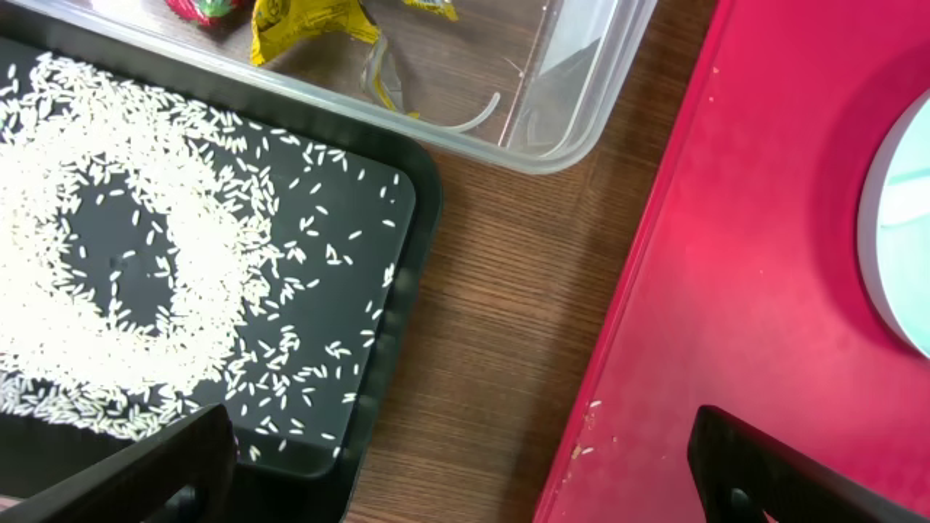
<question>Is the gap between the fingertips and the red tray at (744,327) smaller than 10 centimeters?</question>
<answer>No</answer>
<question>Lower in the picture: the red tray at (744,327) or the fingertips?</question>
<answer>The fingertips</answer>
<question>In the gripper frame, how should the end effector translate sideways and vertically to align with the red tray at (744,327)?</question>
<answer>15.6 centimeters to the right / 7.5 centimeters down</answer>
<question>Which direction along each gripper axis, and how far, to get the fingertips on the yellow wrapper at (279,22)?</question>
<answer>6.9 centimeters to the left / 7.6 centimeters up / 12.6 centimeters forward</answer>
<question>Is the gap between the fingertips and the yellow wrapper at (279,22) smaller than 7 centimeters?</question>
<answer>No</answer>
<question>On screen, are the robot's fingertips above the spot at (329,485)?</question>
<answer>Yes</answer>
